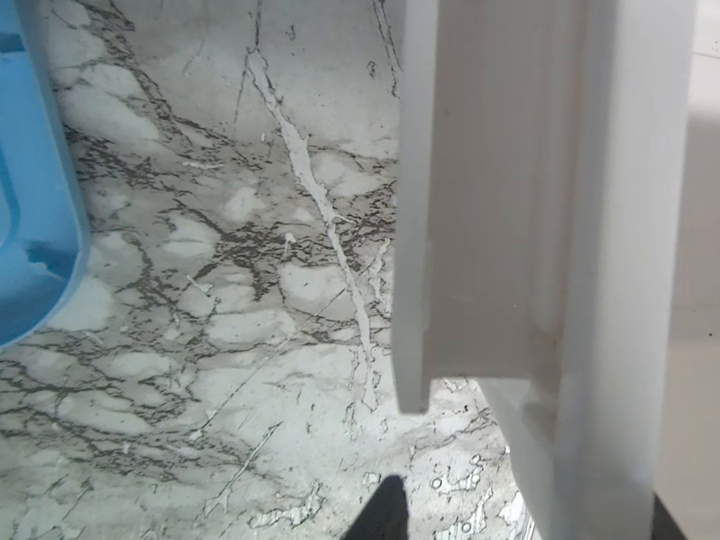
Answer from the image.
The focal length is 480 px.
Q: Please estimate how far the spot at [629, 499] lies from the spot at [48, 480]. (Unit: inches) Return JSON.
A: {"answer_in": 9.3}
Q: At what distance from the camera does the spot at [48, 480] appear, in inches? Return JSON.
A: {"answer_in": 9.4}
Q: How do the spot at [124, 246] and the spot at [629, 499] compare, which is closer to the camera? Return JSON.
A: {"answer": "spot at [629, 499]"}
